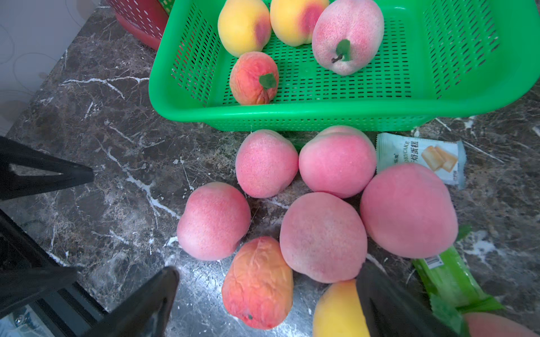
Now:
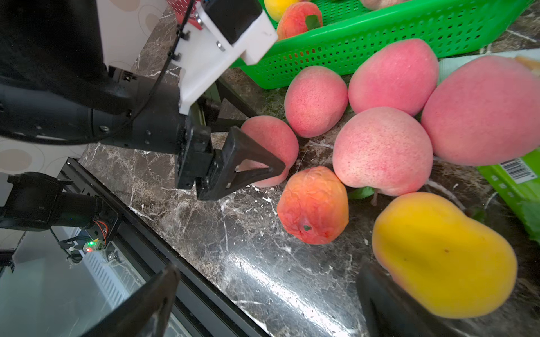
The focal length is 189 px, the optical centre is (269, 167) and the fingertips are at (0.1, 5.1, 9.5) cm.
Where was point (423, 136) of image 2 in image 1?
[358, 237]
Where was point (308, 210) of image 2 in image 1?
[251, 306]
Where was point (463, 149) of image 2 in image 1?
[390, 244]
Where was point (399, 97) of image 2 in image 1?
[341, 185]
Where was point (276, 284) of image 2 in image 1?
out of view
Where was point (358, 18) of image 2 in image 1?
[306, 107]
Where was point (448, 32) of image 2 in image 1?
[386, 121]
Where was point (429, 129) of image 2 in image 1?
[365, 219]
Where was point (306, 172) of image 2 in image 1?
[253, 250]
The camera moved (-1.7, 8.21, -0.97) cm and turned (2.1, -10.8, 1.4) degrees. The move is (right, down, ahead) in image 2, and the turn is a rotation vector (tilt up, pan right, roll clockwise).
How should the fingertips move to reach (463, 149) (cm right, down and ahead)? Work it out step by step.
Same point in image 1: (390, 244)
Lens distortion: small
With the camera's turn undone = (390, 244) rotated by (-2.1, 10.8, -1.4) degrees = (453, 262)
Disparity in y = 262 - 149 = 113 px
Pixels from centre = 262 - 167 = 95 px
Depth = (focal length * move down - pixels from centre * move ahead) / disparity = (189 * 8.21 - 95 * (-0.97)) / 113 = (1551.69 - (-92.15)) / 113 = 1643.84 / 113 = 14.5 cm
Right of the camera = (x - centre x) * depth / focal length = (463 - 269) * 14.5 / 189 = 14.9 cm
Down from the camera = (y - centre y) * depth / focal length = (149 - 167) * 14.5 / 189 = -1.4 cm
From the fingertips = (right, down, depth) - fingertips = (14.9, -1.4, 14.5) - (0.1, 5.1, 9.5) = (14.8, -6.5, 5.0) cm
Would closing now pinch that exact spot? no
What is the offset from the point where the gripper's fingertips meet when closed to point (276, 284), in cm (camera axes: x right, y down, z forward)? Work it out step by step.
Same point in image 1: out of view, so can't triangulate
Estimated depth ~ 22.8 cm
Right of the camera ~ 0.9 cm
Down from the camera ~ 13.3 cm
From the fingertips = (right, down, depth) - fingertips = (0.9, 13.3, 22.8) - (0.1, 5.1, 9.5) = (0.8, 8.2, 13.3) cm
Would closing now pinch that exact spot? no
